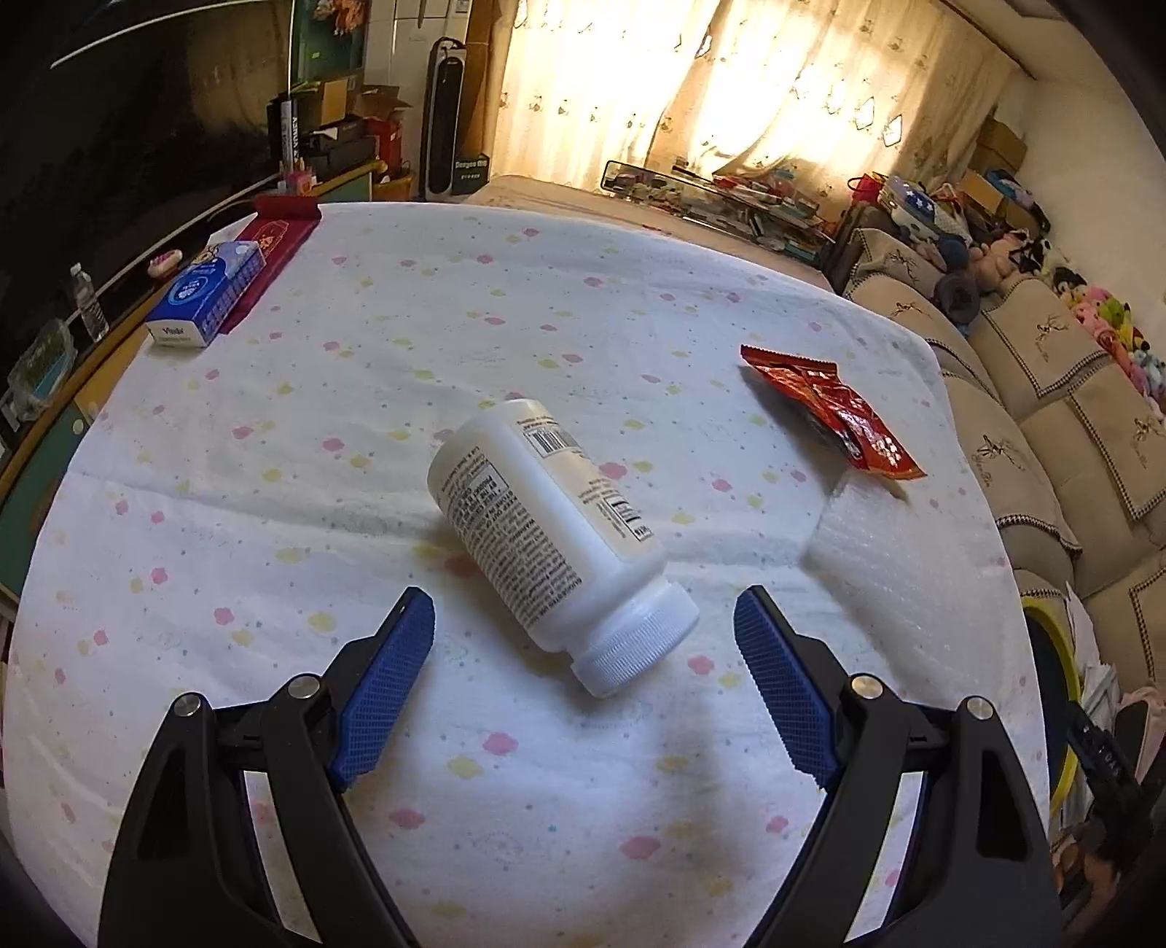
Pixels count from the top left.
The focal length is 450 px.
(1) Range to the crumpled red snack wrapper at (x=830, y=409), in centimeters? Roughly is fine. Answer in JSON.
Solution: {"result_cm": 22}
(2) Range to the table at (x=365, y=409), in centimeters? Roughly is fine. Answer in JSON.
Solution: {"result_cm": 18}
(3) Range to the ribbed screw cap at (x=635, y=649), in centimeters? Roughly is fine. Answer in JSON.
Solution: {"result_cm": 11}
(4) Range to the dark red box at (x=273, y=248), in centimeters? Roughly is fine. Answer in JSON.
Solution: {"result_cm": 23}
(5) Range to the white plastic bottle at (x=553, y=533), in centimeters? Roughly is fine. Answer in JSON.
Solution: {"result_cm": 11}
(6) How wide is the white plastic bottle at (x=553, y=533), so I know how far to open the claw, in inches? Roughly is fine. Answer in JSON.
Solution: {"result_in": 2}
